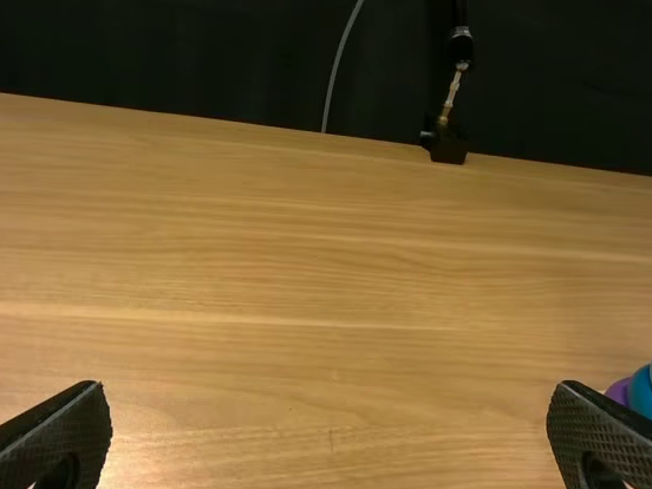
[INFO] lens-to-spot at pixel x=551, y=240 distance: 485 millimetres
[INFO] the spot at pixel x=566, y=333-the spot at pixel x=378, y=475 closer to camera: the spot at pixel x=378, y=475
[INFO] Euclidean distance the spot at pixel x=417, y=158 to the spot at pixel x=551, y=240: 196 millimetres
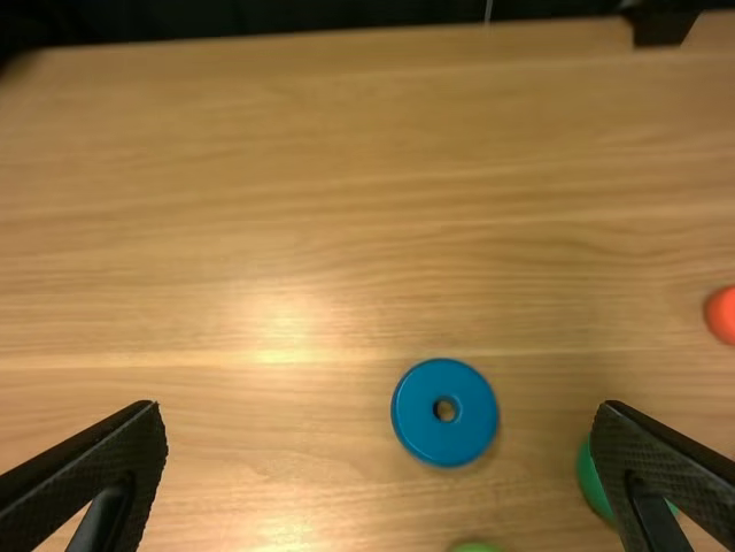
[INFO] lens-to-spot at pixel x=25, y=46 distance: 492 millimetres
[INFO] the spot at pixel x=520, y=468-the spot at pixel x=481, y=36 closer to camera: the spot at pixel x=520, y=468
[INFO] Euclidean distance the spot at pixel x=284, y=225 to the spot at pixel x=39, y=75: 339 millimetres
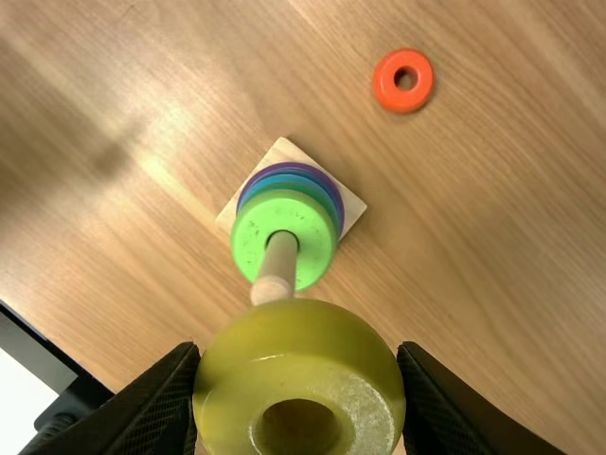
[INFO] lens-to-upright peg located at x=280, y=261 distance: 138 millimetres
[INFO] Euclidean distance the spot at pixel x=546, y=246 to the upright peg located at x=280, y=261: 270 millimetres
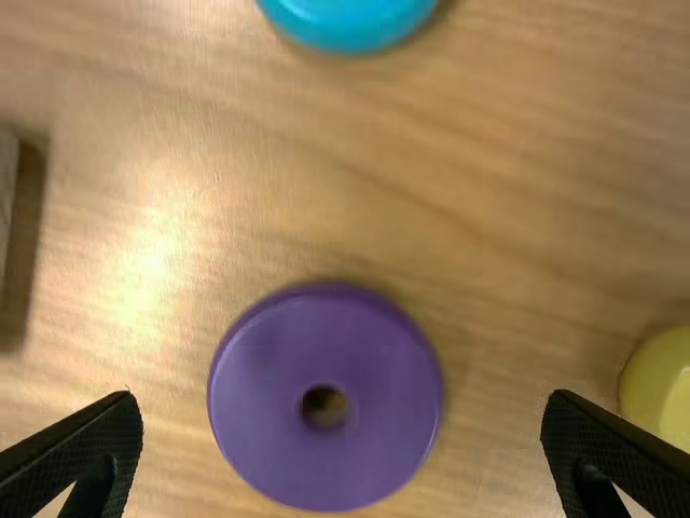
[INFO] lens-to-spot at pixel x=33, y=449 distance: 66 millimetres
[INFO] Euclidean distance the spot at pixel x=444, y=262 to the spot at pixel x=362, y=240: 29 millimetres
